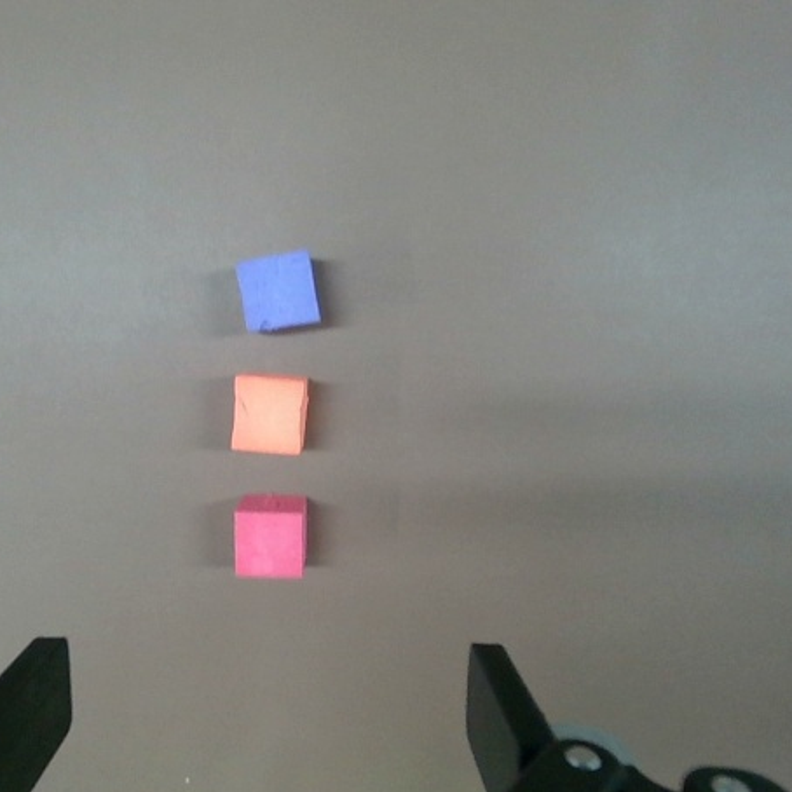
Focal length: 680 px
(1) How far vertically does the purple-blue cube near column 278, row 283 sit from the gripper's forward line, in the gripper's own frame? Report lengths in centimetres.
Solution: Up 14.5 centimetres.
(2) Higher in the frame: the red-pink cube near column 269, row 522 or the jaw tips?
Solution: The red-pink cube near column 269, row 522.
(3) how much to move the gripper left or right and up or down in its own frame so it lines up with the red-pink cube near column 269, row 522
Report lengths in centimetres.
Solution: Left 2.8 centimetres and down 5.9 centimetres.
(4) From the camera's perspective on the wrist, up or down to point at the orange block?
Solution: Up.
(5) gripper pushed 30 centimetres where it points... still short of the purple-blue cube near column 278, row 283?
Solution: Yes.
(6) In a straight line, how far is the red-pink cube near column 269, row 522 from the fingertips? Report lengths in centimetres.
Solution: 42.8 centimetres.
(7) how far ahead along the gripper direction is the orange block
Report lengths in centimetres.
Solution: 41.9 centimetres.
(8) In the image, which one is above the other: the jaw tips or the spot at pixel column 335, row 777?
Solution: The jaw tips.
